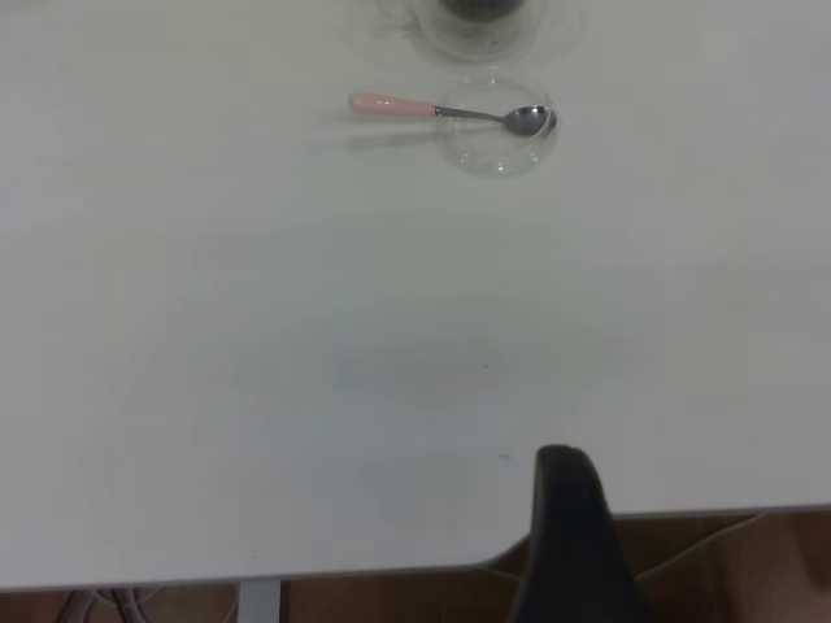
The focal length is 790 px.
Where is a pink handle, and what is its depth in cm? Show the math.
Position in the image: (368, 103)
Opposite edges: (349, 101), (436, 109)
Size in pixels = √((436 - 349)² + (109 - 101)²) = 87 px
Real size ≈ 6.4 cm
Distance = focal length · real size / size in pixels = 790 · 6.4 / 87 = 58.1 cm
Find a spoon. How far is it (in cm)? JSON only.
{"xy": [526, 120], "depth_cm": 58.3}
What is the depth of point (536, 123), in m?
0.582
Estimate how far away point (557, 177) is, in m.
0.565
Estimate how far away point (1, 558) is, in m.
0.458
